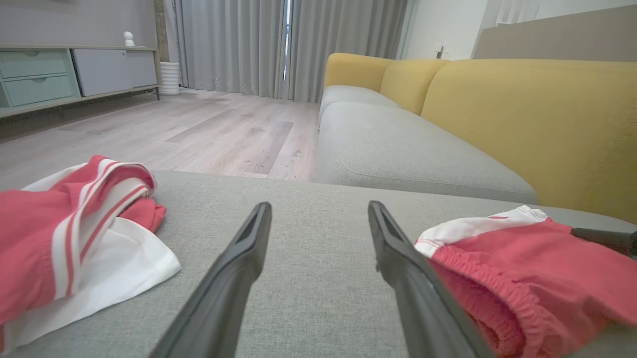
From this vantage point, how far off is the surface at <266, 25>? Round it.
Answer: about 10 feet
Less than 0.5 feet between the lens and the surface at <108, 227>?
Answer: no
Depth to the surface at <260, 101>, please. Round it.
Answer: about 10 feet
